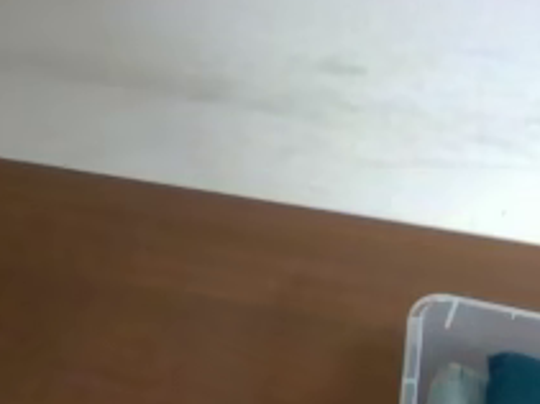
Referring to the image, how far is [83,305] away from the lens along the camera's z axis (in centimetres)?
76.6

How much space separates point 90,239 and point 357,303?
0.892 ft

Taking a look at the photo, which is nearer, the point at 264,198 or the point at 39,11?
the point at 39,11

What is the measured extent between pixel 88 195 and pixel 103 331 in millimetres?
189

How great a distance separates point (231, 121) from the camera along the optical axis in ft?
2.75

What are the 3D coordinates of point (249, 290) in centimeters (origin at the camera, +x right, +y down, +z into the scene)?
(-2.1, 8.5, 79.5)

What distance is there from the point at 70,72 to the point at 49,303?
9.15 inches

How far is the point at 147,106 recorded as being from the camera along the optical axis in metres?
0.84

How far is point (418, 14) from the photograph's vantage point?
73.7cm

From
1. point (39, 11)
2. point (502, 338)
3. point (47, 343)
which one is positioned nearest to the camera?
point (502, 338)

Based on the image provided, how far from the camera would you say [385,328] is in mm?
771

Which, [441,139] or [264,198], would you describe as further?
[264,198]

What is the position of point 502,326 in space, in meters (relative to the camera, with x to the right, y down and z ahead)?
(0.174, 0.094, 0.635)

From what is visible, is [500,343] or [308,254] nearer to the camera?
[500,343]

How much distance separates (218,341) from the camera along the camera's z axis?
746 mm

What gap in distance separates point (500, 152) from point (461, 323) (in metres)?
0.23

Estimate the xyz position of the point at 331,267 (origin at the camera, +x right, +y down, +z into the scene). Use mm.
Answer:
(59, 65, 826)

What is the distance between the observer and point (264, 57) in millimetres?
786

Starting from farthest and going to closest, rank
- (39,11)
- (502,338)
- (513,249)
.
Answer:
1. (513,249)
2. (39,11)
3. (502,338)

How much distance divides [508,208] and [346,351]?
23.2 centimetres

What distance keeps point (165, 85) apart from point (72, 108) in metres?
0.11

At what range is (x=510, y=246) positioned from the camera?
86.6cm

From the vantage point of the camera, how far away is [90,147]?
888mm
